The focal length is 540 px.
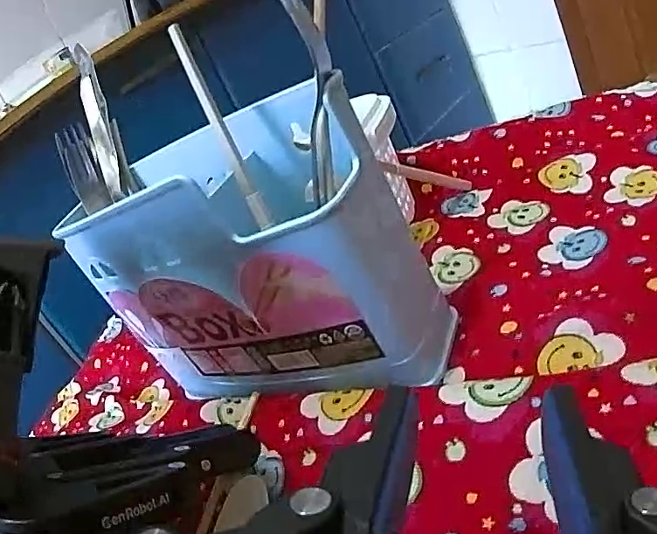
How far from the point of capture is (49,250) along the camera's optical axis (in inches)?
6.57

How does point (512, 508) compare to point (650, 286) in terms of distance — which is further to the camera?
point (650, 286)

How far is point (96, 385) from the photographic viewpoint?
43.9 centimetres

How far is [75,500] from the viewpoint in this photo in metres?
0.150

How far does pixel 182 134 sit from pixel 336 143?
675mm

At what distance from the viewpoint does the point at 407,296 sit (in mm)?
240

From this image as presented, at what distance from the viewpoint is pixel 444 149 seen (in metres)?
0.405

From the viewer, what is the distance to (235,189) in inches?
9.60

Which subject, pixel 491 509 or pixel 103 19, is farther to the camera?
pixel 103 19

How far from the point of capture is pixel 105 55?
707 millimetres

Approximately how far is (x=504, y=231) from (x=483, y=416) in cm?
15.1

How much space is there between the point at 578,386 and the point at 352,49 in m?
1.044

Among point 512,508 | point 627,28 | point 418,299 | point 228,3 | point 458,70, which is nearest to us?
point 512,508

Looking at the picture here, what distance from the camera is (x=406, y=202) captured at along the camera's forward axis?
14.79 inches

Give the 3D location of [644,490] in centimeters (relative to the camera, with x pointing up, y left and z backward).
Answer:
(-3.6, -4.8, -6.8)

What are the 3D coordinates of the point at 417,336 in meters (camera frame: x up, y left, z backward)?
(-0.032, -0.040, -0.243)

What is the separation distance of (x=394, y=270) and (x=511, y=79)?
4.475 feet

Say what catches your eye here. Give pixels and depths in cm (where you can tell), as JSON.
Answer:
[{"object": "spoon", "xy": [312, 42], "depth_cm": 20.4}, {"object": "white chopstick", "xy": [214, 120]}, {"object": "box", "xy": [266, 296], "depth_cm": 23.6}]
